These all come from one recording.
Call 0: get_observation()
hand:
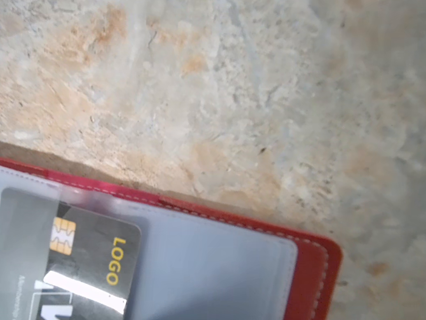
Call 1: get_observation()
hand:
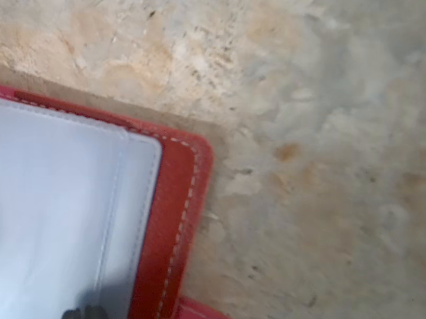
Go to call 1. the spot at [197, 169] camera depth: 99 millimetres
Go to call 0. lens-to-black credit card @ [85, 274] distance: 87 millimetres
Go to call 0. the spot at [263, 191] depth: 100 millimetres
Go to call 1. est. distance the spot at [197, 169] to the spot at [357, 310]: 49 millimetres
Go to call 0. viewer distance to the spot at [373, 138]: 102 millimetres
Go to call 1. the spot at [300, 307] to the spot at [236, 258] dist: 18 millimetres
